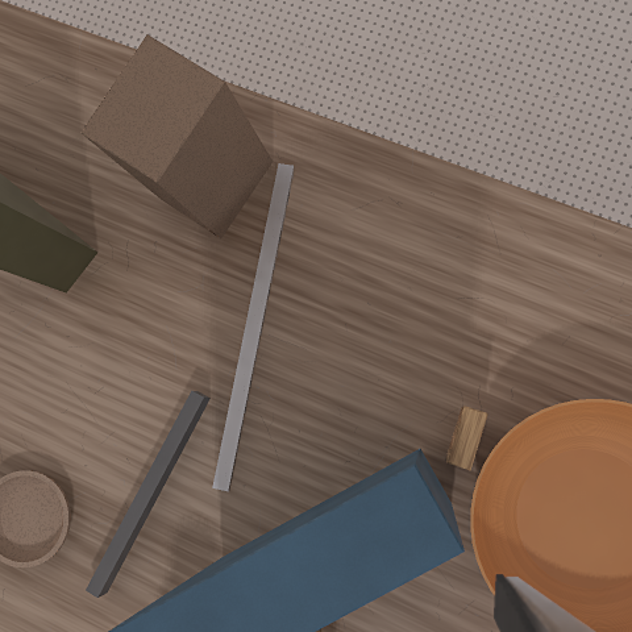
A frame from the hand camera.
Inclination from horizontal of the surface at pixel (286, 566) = 0 degrees
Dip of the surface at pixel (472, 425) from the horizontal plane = 0 degrees
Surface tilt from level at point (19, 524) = 0 degrees
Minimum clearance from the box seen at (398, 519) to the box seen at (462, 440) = 1.1 cm
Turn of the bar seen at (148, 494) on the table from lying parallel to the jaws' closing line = 62 degrees
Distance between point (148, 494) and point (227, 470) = 5.5 cm
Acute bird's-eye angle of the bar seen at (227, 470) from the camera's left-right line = 79 degrees
